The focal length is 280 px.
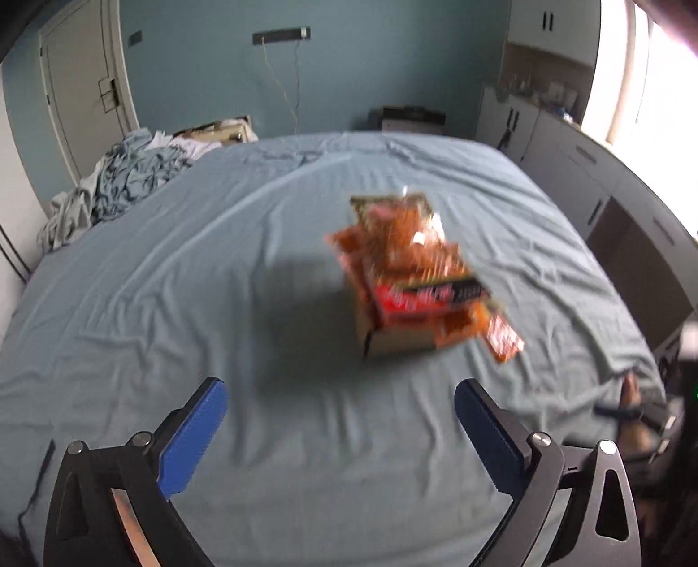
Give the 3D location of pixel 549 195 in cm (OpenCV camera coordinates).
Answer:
(108.5, -49.3, 115.8)

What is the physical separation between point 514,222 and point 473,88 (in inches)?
63.51

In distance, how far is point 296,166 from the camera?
2.393 ft

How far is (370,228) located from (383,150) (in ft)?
1.914

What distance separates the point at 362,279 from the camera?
0.339m

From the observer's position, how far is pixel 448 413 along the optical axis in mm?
318

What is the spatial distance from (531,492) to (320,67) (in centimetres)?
193.4

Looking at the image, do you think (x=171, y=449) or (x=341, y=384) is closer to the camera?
(x=171, y=449)

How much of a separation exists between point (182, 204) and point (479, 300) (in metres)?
0.702

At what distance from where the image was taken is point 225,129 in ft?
4.109

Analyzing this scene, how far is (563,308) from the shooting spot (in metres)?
0.429

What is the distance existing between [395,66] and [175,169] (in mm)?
1502

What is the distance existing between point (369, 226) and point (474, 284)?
0.521ft

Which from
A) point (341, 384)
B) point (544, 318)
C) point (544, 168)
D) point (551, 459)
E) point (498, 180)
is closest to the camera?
point (551, 459)

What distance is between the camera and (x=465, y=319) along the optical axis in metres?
0.297

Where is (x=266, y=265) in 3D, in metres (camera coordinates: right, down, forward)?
(-0.144, -0.032, 0.469)

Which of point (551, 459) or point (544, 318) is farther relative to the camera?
point (544, 318)

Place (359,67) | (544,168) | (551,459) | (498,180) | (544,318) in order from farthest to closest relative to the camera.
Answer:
(359,67) > (544,168) > (498,180) > (544,318) > (551,459)

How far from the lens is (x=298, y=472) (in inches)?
10.30

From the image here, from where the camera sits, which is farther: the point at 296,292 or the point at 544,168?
the point at 544,168

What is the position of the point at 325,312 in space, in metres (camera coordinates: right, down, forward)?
(-0.036, 0.044, 0.412)

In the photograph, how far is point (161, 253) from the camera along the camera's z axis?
0.487m

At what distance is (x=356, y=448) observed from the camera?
0.286 meters
